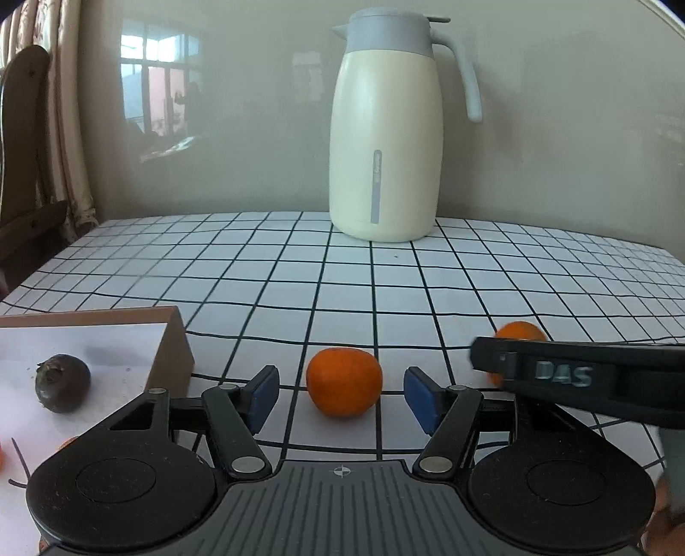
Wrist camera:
* **Distance (the brown-edged tray @ x=169, y=342, the checked table @ x=300, y=274) (mm):** 162
* **the brown-edged tray @ x=169, y=342 z distance from camera (mm):** 151
* **the mandarin @ x=343, y=382 depth value (mm):** 142
* **point-to-point distance the cream jug @ x=385, y=128–the mandarin @ x=343, y=382 (mm):** 261
* **distance camera to the checked table @ x=300, y=274 (mm):** 297
